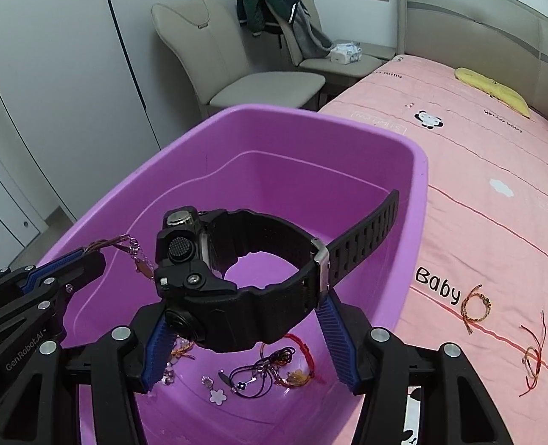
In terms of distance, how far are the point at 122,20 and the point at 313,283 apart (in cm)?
111.4

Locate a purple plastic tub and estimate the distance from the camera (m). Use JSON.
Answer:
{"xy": [413, 196], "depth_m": 0.180}

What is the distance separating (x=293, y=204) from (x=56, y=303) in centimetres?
32.5

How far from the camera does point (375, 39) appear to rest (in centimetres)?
139.8

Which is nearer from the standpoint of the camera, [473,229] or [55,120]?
[473,229]

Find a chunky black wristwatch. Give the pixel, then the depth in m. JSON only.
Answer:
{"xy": [244, 268], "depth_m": 0.362}

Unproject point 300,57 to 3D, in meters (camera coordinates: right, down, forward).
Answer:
(0.157, -0.867, 1.166)

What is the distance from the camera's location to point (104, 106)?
77.7cm

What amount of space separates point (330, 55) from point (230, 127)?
1106 millimetres

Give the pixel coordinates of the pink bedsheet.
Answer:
(481, 196)

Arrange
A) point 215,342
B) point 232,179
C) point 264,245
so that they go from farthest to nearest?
point 232,179, point 264,245, point 215,342

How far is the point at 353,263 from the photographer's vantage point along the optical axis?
0.392ft

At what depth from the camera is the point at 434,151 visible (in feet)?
1.733

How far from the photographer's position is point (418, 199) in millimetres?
178

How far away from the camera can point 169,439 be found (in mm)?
203

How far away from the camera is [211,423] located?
0.223 m

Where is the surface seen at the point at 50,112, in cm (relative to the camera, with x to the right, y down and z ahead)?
(-78.1, -39.8, 60.1)

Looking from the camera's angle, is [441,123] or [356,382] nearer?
[356,382]

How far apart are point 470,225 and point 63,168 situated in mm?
1238

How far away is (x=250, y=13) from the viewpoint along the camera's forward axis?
37.92 inches
